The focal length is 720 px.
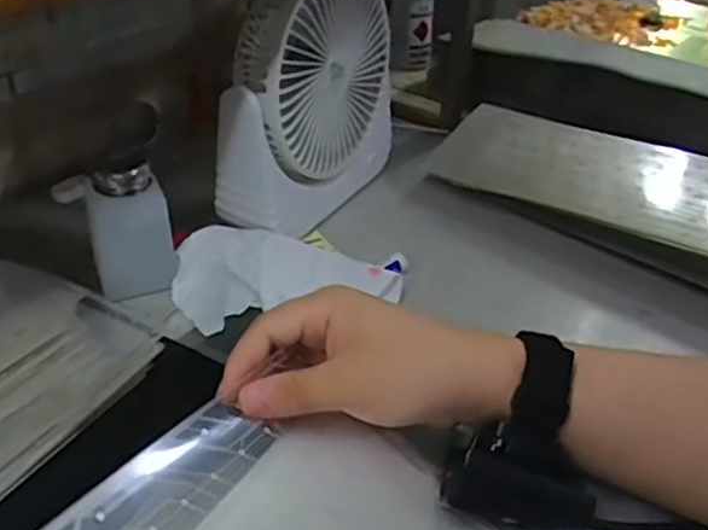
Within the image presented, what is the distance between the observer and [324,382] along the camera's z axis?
0.364 metres

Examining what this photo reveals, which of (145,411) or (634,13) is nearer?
(145,411)

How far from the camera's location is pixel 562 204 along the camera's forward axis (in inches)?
23.09

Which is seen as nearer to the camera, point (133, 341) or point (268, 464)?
point (268, 464)

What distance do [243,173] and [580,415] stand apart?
29.7 centimetres

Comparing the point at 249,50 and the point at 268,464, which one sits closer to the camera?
the point at 268,464

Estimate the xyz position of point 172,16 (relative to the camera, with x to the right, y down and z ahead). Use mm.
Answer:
(-95, -131, 370)

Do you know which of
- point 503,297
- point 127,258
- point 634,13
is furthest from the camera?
point 634,13

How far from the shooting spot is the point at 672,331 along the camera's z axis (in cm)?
54.0

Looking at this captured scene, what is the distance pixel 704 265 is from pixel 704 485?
22.4cm

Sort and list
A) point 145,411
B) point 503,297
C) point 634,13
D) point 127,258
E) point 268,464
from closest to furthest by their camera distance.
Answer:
point 268,464 → point 145,411 → point 127,258 → point 503,297 → point 634,13

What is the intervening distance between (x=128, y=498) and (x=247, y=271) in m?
0.229

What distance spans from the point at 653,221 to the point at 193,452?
15.47 inches

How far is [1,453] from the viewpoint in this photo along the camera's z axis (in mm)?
385

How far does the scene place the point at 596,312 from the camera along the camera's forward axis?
555 mm

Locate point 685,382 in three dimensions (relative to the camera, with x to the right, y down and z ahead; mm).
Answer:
(164, 58, 365)

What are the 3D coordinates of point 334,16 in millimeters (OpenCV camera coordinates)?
(-15, -188, 535)

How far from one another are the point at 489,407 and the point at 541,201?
10.71 inches

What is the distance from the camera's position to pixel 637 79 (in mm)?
746

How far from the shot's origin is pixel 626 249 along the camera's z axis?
1.890ft

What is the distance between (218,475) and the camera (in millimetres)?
349

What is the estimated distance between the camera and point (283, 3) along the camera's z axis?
0.494 meters

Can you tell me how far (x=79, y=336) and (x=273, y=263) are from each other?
0.471ft
